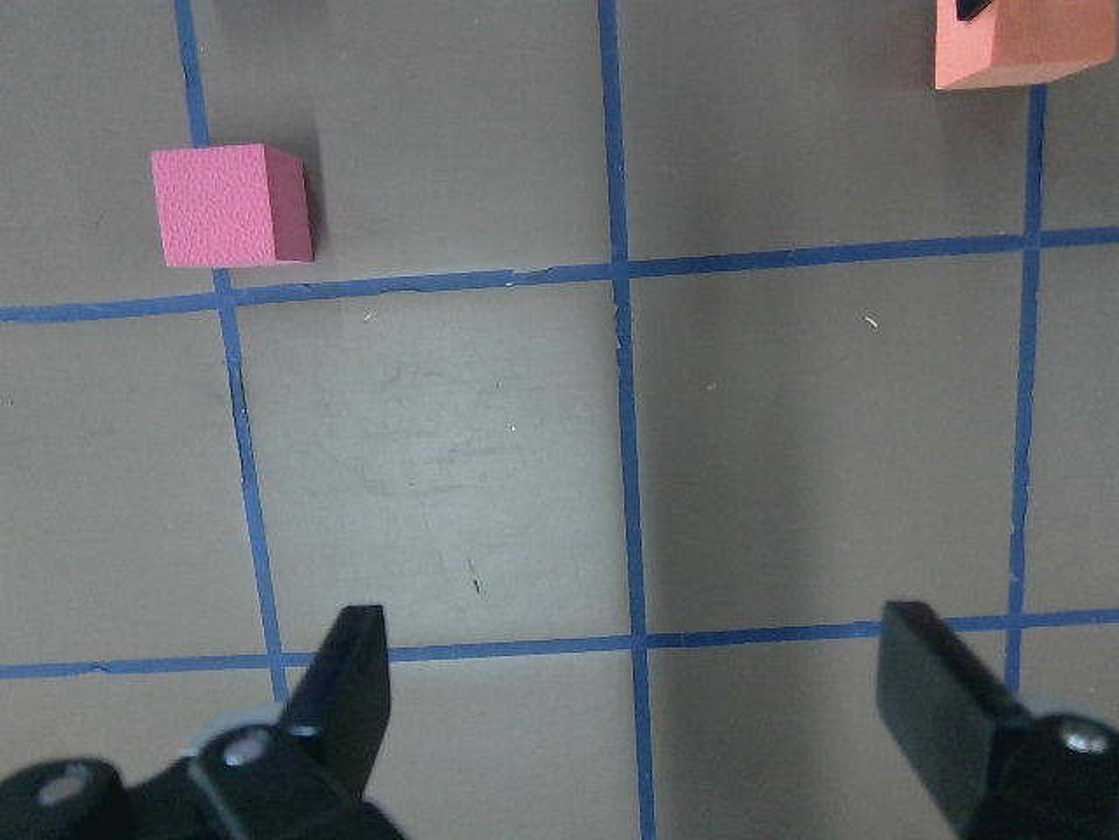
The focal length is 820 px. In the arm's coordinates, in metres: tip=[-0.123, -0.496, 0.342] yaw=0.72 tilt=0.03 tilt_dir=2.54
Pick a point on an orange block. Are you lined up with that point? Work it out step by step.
Orange block: at (1020, 42)
Spot straight below the gripper: (610, 383)
Error right in the picture ≈ 0.196 m
Error up in the picture ≈ 0.172 m
Picture right, in the arm's axes = (cos(yaw), sin(yaw)) = (cos(0.72), sin(0.72)) = (0.752, 0.659)
Picture up, in the arm's axes = (-sin(yaw), cos(yaw)) = (-0.659, 0.752)
Move = error right × picture right + error up × picture up = 0.196 × (0.752, 0.659) + 0.172 × (-0.659, 0.752) = (0.034, 0.259) m
Target = tip + move = (-0.123, -0.496) + (0.034, 0.259) = (-0.089, -0.237) m
Distance to move = √(0.034² + 0.259²) = 0.261 m
Lined up (within 0.02 m)? 0.261 ≥ 0.02, so no
